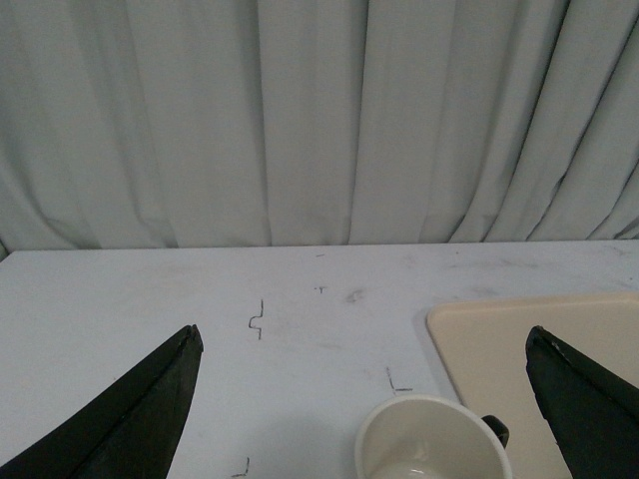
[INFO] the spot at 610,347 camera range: 44.2 centimeters
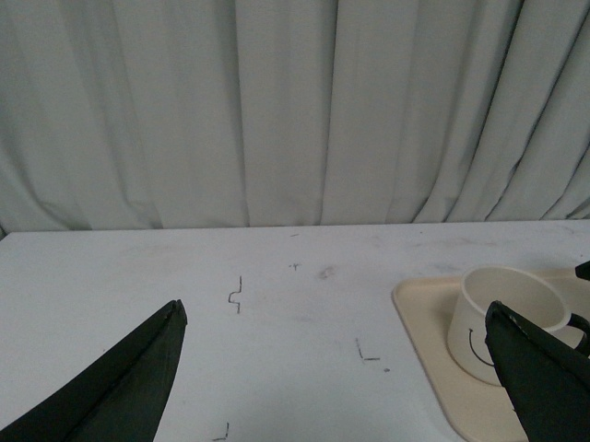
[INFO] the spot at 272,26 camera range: 42.7 centimeters
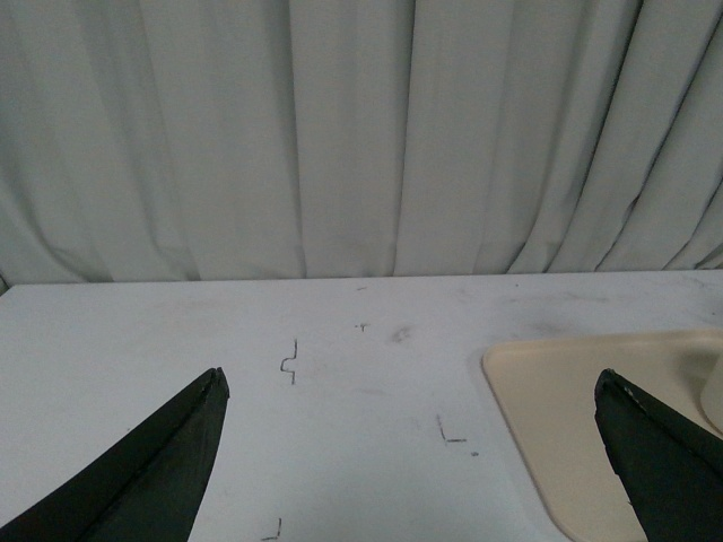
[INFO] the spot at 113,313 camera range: 55.6 centimeters
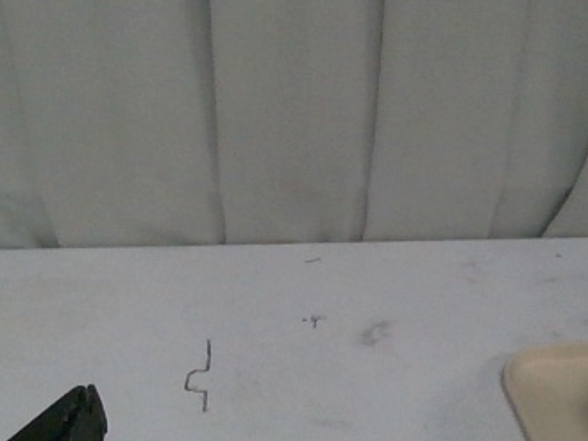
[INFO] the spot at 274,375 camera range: 48.0 centimeters
